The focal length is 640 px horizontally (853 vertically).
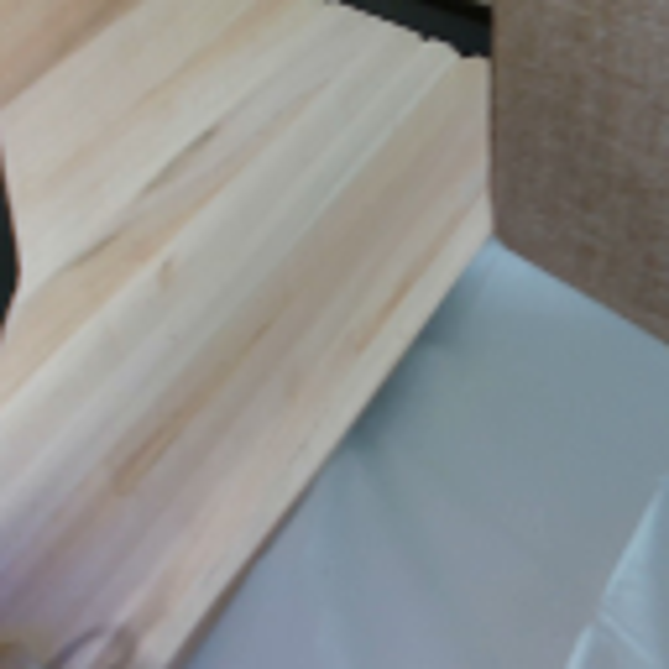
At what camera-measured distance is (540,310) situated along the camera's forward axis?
0.743m

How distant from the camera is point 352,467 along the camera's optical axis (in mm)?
667

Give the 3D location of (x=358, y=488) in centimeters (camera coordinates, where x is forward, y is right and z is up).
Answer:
(66.9, 2.3, -12.1)

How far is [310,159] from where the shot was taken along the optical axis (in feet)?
1.643

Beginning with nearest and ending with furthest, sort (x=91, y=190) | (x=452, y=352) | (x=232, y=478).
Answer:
(x=91, y=190), (x=232, y=478), (x=452, y=352)

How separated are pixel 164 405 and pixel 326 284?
0.164m

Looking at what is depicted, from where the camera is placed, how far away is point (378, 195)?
22.58 inches

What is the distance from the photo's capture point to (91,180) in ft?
1.230

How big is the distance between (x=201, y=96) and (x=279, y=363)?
185 mm

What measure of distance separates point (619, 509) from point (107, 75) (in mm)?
528

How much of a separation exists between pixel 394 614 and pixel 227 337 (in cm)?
26.6

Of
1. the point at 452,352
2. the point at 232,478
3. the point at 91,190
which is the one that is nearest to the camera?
the point at 91,190

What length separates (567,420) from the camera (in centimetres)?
67.3

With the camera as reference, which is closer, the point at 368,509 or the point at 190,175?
the point at 190,175

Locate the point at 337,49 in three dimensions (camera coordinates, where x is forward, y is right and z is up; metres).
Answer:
(0.489, 0.001, 0.160)

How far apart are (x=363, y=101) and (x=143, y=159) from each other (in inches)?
7.91

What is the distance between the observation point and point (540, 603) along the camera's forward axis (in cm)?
59.3

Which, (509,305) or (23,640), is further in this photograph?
(509,305)

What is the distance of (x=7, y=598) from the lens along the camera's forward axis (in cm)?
41.0

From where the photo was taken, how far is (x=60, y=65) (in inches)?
13.60

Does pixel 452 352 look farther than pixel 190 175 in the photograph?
Yes

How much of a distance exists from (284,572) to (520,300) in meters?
0.357

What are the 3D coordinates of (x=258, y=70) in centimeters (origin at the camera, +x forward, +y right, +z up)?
(44.1, -5.2, 13.4)
